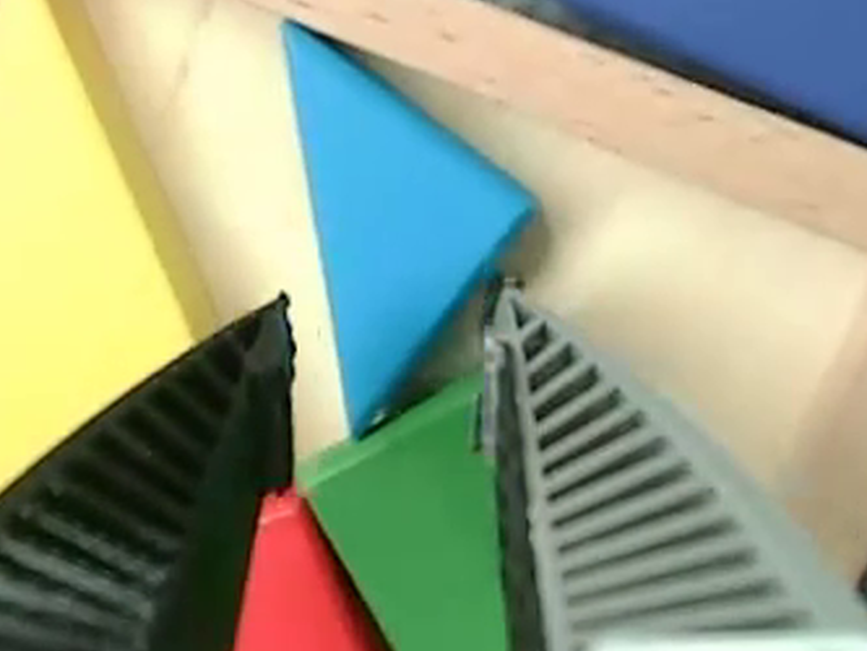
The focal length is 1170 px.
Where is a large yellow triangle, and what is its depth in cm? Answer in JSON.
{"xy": [24, 295], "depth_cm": 14.2}
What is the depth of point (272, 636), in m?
0.138
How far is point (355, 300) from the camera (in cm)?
13.0
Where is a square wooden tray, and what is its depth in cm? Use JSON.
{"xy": [699, 126], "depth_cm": 12.1}
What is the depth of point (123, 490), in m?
0.097
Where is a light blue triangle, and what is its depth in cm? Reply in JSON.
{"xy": [386, 204], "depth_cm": 12.8}
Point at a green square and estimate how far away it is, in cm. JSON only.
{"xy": [425, 540], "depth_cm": 13.2}
